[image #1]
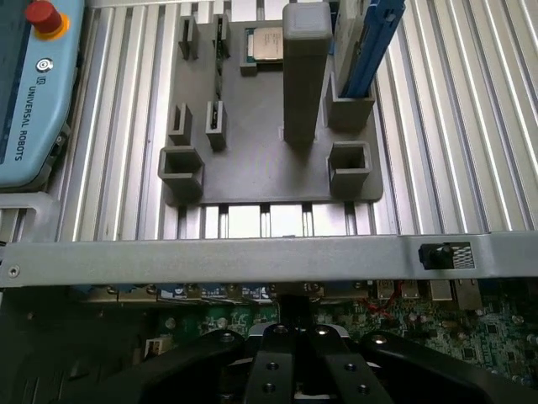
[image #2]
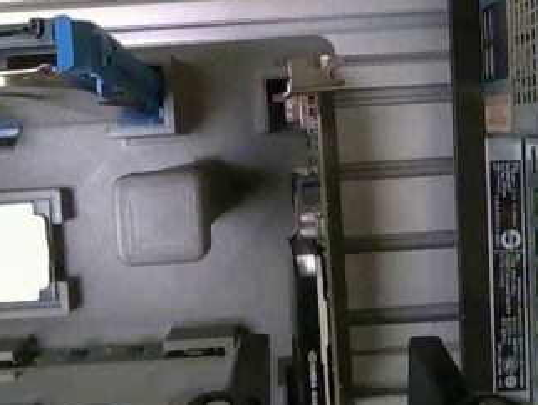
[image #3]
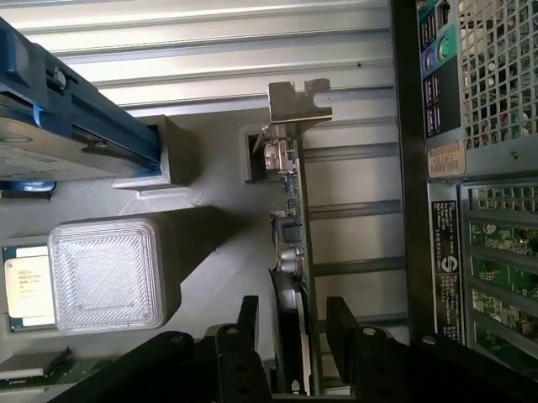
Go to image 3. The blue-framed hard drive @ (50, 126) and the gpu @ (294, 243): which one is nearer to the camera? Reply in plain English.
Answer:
Between the blue-framed hard drive @ (50, 126) and the gpu @ (294, 243), the one closer to the camera is the blue-framed hard drive.
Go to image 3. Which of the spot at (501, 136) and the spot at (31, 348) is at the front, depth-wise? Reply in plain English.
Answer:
Of the spot at (501, 136) and the spot at (31, 348), nearest the camera position is the spot at (501, 136).
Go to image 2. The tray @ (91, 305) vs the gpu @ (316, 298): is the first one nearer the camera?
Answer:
Nope
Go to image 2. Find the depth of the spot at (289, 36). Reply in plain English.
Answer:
The z-distance from the camera to the spot at (289, 36) is 35cm.
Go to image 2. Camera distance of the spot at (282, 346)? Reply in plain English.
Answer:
The range from the camera to the spot at (282, 346) is 36cm.
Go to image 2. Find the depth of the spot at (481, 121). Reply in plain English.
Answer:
The estimated depth of the spot at (481, 121) from the camera is 33cm.
